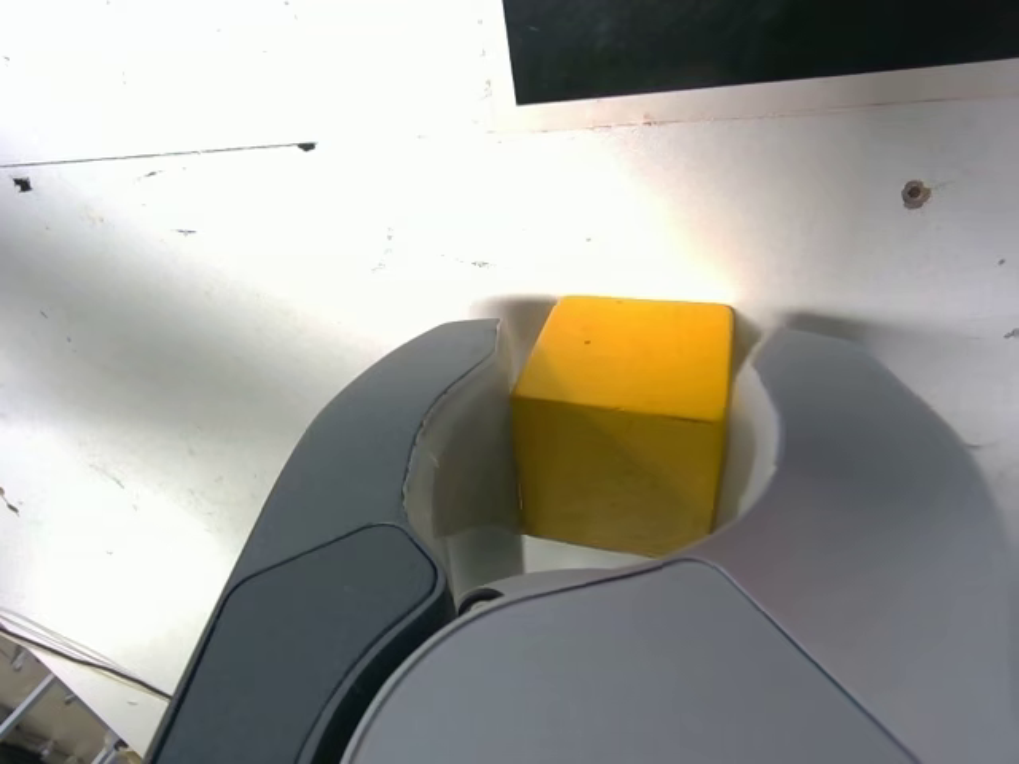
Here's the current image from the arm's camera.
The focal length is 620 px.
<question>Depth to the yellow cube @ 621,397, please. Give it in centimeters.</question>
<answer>approximately 11.2 centimeters</answer>
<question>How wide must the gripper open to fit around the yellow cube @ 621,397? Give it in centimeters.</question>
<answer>approximately 3.8 centimeters</answer>
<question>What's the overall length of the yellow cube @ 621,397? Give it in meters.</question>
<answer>approximately 0.054 meters</answer>
